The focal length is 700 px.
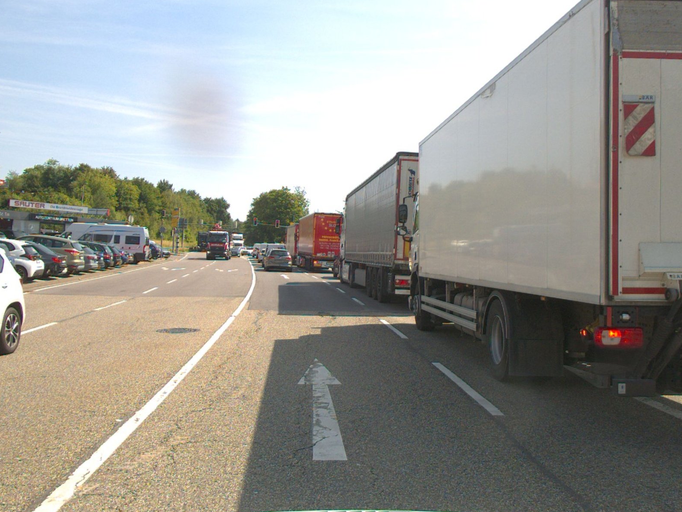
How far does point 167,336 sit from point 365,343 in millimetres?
3475

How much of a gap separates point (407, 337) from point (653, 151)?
25.6ft

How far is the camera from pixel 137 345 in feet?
36.4

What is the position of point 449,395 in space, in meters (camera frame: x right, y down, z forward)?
(1.20, 1.46, 7.67)

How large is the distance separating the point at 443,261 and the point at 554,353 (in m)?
3.77

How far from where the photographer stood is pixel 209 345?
1117 cm

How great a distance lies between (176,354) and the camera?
10.1 metres

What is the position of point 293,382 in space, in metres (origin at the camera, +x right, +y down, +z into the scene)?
(-0.57, 1.42, 8.20)

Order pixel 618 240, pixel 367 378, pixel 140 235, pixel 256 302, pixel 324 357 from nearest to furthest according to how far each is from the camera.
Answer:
1. pixel 618 240
2. pixel 367 378
3. pixel 324 357
4. pixel 256 302
5. pixel 140 235

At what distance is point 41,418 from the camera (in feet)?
20.5

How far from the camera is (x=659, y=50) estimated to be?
5581mm

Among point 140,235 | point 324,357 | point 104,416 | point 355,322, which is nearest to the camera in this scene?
point 104,416

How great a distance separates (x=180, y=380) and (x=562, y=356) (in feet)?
14.8

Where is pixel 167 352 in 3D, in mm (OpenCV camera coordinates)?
(-2586, 1375, 10358)

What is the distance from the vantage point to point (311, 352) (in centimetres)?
1062

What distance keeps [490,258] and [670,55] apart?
150 inches

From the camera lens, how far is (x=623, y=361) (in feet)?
19.4

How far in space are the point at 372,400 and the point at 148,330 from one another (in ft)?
22.6

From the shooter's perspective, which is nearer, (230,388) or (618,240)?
(618,240)

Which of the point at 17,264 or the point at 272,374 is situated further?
the point at 17,264

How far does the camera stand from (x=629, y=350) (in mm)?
5904

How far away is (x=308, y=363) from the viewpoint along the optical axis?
9.57 meters

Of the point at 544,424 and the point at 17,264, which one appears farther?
the point at 17,264
